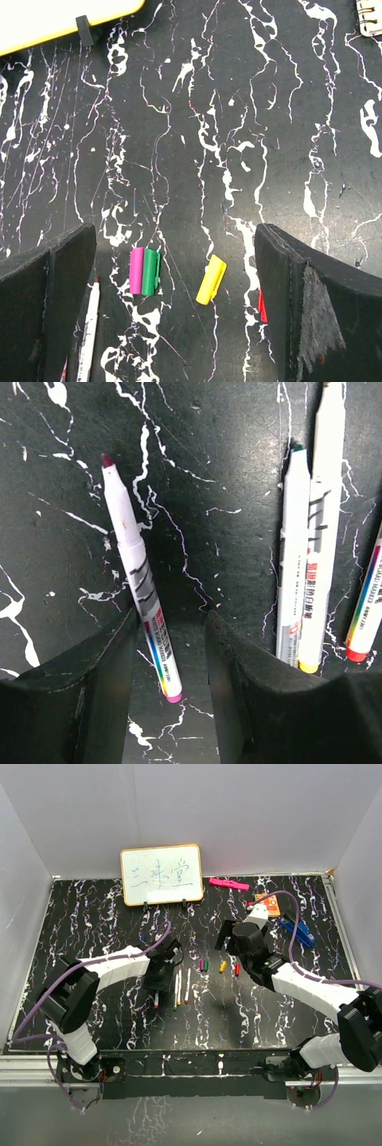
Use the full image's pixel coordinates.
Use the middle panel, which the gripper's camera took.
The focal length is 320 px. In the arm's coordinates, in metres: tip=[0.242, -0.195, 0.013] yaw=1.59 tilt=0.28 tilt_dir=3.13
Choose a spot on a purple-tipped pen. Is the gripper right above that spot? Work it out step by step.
Purple-tipped pen: at (133, 570)
Where the gripper would land: (169, 612)
Gap right in the picture ≈ -0.014 m
Gap up in the picture ≈ 0.028 m
Picture right, in the arm's axes = (cos(yaw), sin(yaw)) = (cos(1.59), sin(1.59)) = (-0.019, 1.000)
Picture up, in the arm's axes = (-sin(yaw), cos(yaw)) = (-1.000, -0.019)
Move = gap right × picture right + gap up × picture up = -0.014 × (-0.019, 1.000) + 0.028 × (-1.000, -0.019) = (-0.028, -0.015) m
New position = tip + move = (0.242, -0.195) + (-0.028, -0.015) = (0.214, -0.210) m
Length of the move = √((-0.028)² + (-0.015)²) = 0.032 m
Lined up (within 0.02 m)? 0.032 ≥ 0.02, so no
